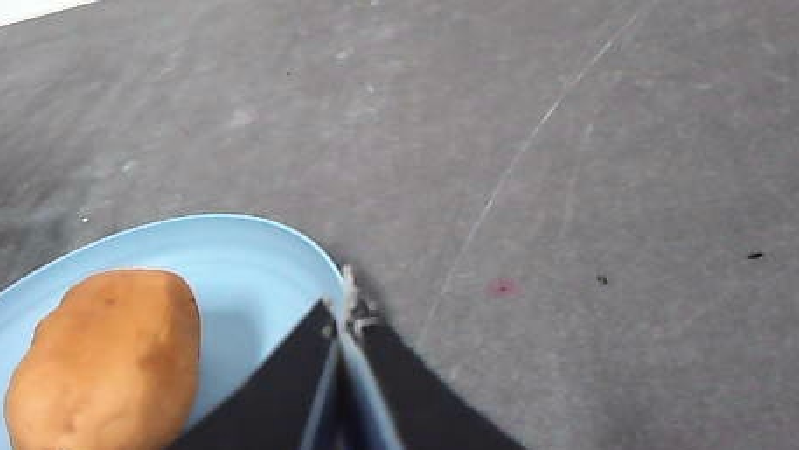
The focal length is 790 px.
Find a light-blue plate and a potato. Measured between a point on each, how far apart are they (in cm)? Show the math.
Light-blue plate: at (256, 275), depth ≈ 35.0 cm
Potato: at (102, 393), depth ≈ 24.9 cm
Gap in the image plane ≈ 4.3 cm
Depth gap = 35.0 - 24.9 = 10.1 cm
Distance = √(gap in the image plane² + depth gap²) = √(4.3² + 10.1²) = 11.0 cm
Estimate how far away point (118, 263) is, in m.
0.37
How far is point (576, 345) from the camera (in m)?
0.28
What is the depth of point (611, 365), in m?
0.26
